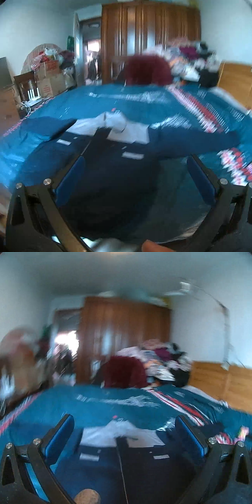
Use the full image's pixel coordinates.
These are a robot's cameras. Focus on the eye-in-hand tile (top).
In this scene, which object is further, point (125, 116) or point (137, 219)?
point (125, 116)

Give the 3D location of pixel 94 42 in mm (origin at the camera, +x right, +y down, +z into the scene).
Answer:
(-810, -1981, 2291)

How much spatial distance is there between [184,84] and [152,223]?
166.4 centimetres

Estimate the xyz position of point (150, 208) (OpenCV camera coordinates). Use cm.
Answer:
(6.1, 22.2, 25.8)

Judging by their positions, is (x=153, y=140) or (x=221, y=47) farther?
(x=221, y=47)

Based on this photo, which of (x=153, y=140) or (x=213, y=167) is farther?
(x=153, y=140)

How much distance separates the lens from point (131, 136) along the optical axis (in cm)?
55.4

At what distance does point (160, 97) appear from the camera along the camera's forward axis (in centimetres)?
101.9

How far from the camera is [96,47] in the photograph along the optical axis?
7.675 ft

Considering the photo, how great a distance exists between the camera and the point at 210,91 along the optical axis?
1.003 meters

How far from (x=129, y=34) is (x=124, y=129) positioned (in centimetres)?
207.0

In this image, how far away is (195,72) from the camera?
50.02 inches

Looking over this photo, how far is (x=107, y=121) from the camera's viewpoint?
66.2 centimetres

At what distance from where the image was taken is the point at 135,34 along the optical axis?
173.4 cm

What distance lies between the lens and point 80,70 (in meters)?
2.453

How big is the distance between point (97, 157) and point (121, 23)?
2387mm

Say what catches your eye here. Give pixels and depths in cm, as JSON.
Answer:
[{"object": "bed", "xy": [136, 102], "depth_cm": 92.7}, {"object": "jacket", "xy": [117, 174], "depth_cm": 37.2}]

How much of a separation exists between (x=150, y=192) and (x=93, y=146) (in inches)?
11.77
